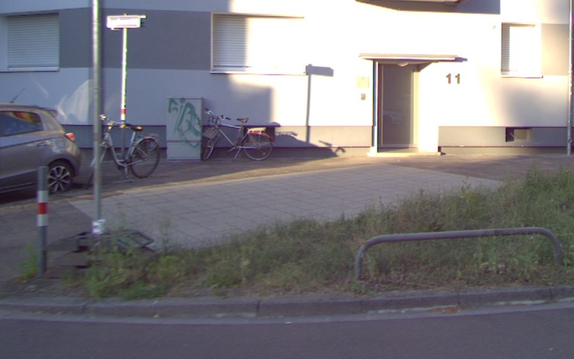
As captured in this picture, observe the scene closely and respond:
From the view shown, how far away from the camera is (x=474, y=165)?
38.8 feet

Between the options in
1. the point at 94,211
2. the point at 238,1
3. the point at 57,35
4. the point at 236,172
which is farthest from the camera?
the point at 57,35

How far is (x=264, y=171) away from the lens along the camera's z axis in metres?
11.5

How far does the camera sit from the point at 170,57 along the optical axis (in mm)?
13570

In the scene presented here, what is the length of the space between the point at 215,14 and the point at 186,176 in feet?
15.3

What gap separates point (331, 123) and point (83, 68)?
5801mm

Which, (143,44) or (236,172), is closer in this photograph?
(236,172)

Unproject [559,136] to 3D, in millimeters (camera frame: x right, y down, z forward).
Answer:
(7081, -1012, 14149)

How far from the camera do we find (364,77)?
1379 cm

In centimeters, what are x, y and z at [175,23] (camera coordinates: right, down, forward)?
(-257, -348, 1349)

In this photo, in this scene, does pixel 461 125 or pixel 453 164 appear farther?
pixel 461 125

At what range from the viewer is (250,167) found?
12.2 metres

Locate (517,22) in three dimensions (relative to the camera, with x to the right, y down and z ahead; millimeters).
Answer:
(5992, -3910, 14048)

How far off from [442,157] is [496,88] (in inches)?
96.4

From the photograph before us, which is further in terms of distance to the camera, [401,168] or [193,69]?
[193,69]

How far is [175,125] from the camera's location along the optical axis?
13.5 m

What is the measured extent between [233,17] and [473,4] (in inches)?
235

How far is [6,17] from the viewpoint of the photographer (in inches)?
596

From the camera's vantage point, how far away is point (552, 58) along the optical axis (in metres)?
13.9

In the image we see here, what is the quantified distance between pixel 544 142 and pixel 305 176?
7.27 metres

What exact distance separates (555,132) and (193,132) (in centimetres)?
910

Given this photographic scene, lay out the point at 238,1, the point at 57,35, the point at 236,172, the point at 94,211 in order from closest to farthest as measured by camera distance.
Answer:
the point at 94,211 → the point at 236,172 → the point at 238,1 → the point at 57,35

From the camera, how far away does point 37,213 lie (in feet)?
27.3
